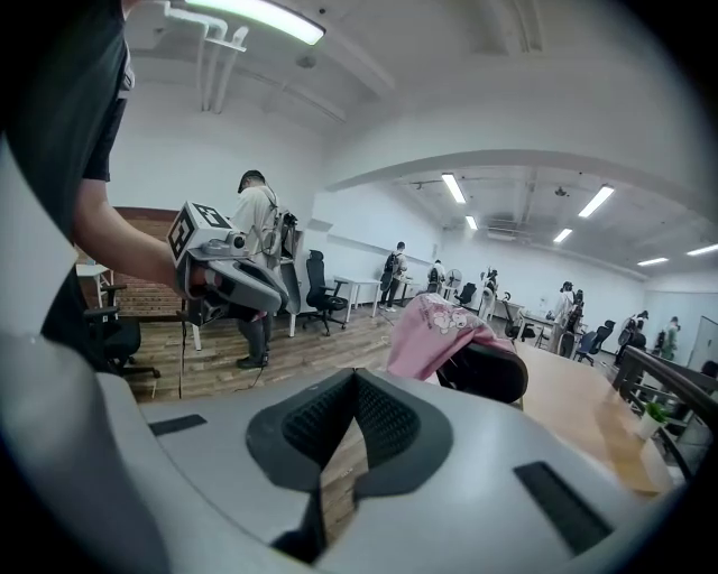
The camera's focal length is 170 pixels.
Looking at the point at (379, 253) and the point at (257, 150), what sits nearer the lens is the point at (257, 150).
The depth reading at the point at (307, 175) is 7.3 ft.
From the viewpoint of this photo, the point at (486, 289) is 13.7 ft away.
